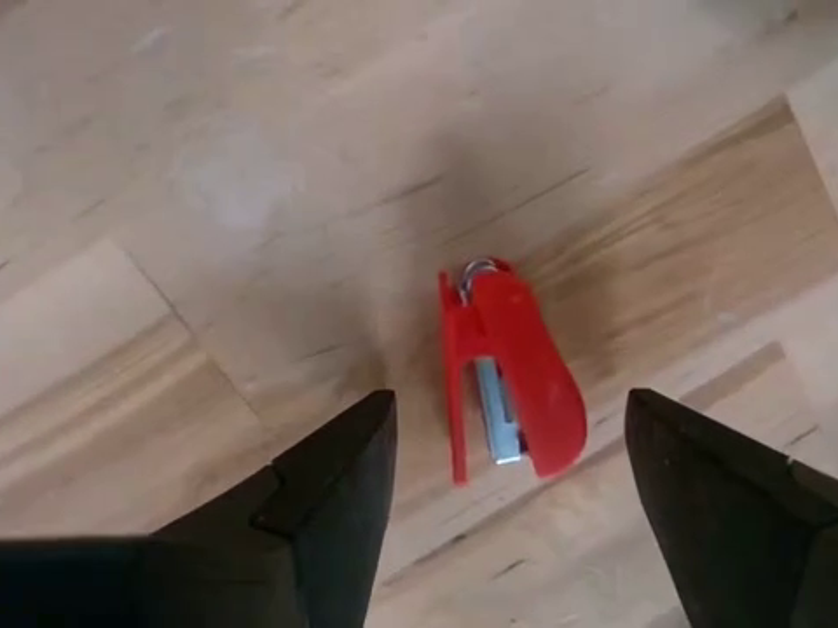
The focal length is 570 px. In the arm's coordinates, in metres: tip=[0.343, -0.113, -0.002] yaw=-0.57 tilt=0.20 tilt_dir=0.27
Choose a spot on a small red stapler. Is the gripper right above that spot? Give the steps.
Small red stapler: pixel (508, 370)
Where the gripper would land: (520, 410)
Error right in the picture ≈ -0.005 m
Error up in the picture ≈ 0.012 m
Picture right, in the arm's axes = (cos(yaw), sin(yaw)) = (cos(-0.57), sin(-0.57)) = (0.842, -0.540)
Picture up, in the arm's axes = (-sin(yaw), cos(yaw)) = (0.540, 0.842)
Move = error right × picture right + error up × picture up = -0.005 × (0.842, -0.540) + 0.012 × (0.540, 0.842) = (0.002, 0.013) m
Target = tip + move = (0.343, -0.113) + (0.002, 0.013) = (0.345, -0.100) m
Length of the move = √(0.002² + 0.013²) = 0.013 m
Lined up (within 0.02 m)? 0.013 < 0.02, so yes
